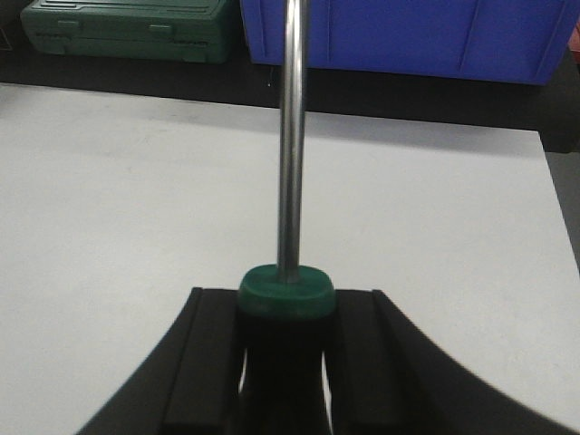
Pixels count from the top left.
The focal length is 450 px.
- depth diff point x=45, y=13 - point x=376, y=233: 0.21 m
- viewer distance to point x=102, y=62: 0.76 m
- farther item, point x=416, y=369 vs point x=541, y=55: point x=541, y=55
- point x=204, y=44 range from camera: 0.71 m
